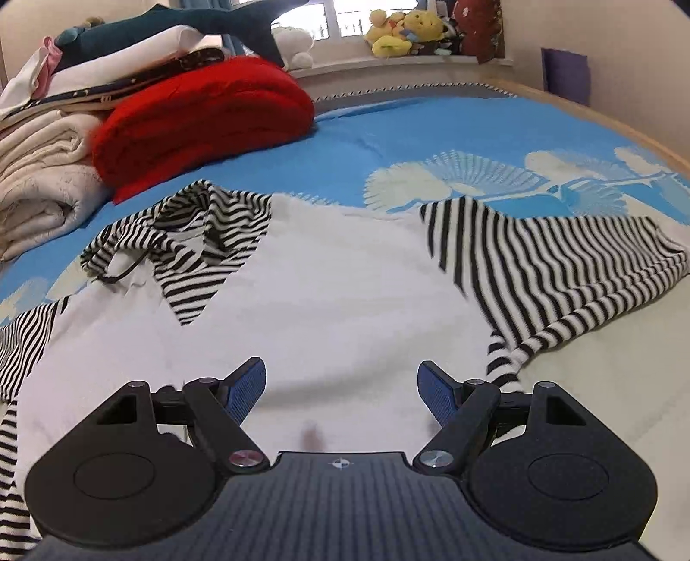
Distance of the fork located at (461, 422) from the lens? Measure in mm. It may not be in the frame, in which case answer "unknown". unknown
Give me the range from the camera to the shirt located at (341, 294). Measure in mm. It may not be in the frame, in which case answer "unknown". About 274 mm
